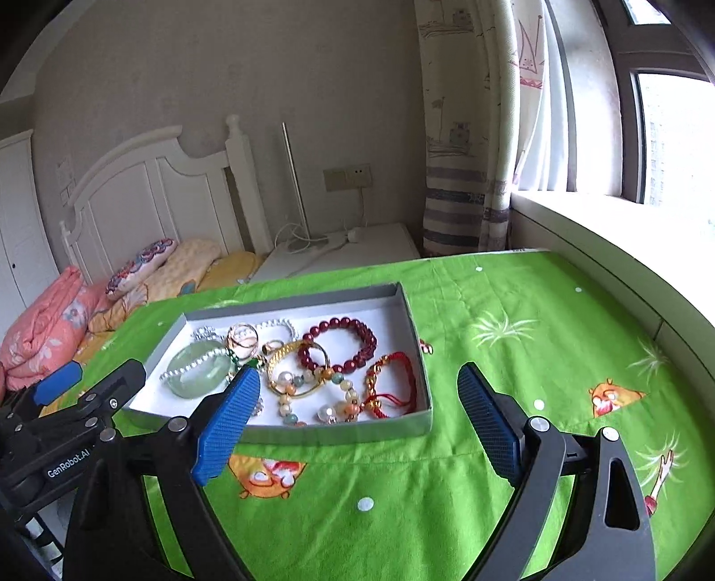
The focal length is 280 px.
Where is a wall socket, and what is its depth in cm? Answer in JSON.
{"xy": [353, 176], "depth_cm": 96.1}
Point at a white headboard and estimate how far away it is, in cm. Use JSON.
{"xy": [145, 192], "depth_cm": 90.4}
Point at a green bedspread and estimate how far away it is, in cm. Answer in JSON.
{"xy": [552, 342], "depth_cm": 21.8}
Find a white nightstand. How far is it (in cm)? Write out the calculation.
Pixel: (385, 242)
Edge pixels: (265, 261), (411, 240)
Size in pixels = √((411 − 265)² + (261 − 240)²) = 148 px
True size ≈ 50.4 cm
Depth = focal length × true size ÷ size in pixels = 280 × 50.4 ÷ 148 = 95.4 cm
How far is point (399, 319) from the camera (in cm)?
28.3
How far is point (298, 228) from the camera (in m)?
1.000
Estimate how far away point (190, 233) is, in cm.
101.7
